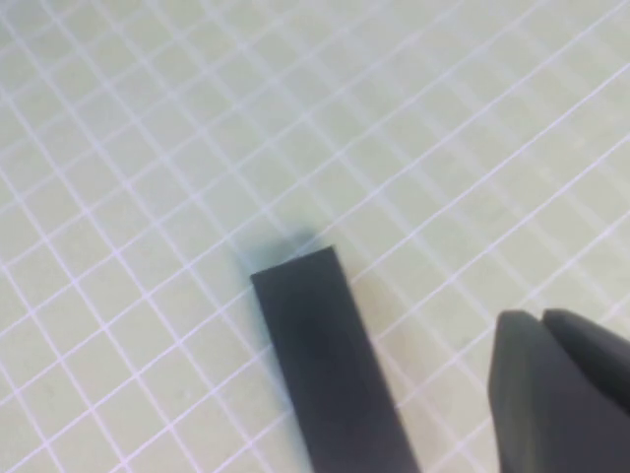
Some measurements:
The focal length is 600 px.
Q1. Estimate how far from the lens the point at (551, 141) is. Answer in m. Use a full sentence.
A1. The distance between the lens and the point at (551, 141) is 0.522m.

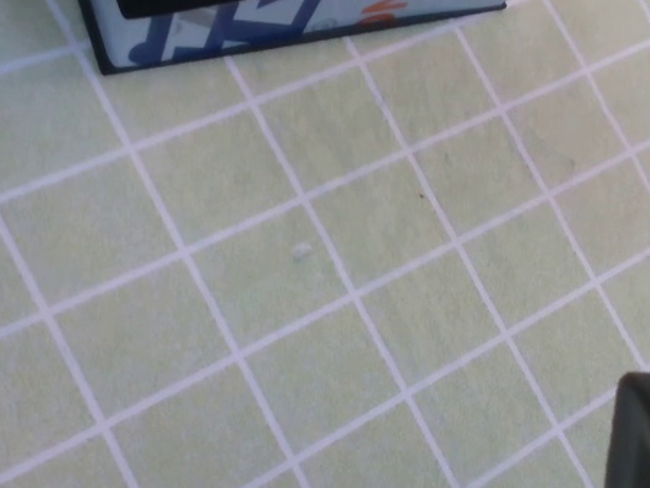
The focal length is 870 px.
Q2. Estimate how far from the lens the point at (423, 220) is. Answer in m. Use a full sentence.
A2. The distance between the lens and the point at (423, 220) is 0.329m.

